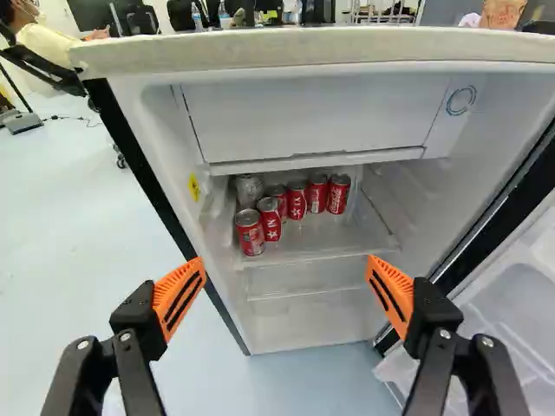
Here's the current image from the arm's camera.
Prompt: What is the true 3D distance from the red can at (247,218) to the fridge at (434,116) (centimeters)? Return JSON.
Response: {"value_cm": 35.8}

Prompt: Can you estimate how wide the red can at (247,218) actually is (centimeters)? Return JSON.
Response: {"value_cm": 5.3}

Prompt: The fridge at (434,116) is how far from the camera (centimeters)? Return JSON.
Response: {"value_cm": 28.6}

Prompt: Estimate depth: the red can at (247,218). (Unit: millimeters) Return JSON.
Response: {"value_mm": 437}

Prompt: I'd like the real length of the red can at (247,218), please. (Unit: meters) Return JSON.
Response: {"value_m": 0.107}

